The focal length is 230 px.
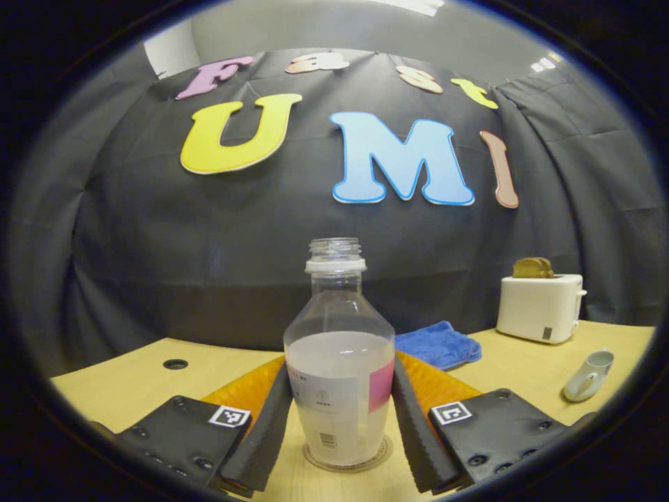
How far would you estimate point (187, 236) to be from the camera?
1.556 feet

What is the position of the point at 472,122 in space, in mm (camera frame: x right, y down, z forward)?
(503, -536, 564)

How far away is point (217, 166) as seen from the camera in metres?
0.49

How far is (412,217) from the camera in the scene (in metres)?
0.50

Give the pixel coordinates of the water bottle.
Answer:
(339, 377)

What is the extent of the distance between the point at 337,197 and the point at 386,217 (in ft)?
0.40

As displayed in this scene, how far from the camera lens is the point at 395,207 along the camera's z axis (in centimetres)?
49.8

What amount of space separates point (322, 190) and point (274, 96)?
1.423 feet

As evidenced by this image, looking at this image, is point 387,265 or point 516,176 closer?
point 387,265

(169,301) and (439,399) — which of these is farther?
(169,301)

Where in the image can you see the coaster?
(385, 452)

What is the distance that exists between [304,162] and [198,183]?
29.1cm

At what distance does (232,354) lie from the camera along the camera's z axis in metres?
0.44

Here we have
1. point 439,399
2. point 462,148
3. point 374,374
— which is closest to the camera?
point 439,399

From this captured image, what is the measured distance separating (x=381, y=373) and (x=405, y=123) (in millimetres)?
687

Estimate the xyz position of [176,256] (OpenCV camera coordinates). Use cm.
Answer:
(-40.5, 1.4, 46.8)

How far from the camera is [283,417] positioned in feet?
0.27

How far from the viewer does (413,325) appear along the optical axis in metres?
0.49

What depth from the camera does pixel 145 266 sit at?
0.46m
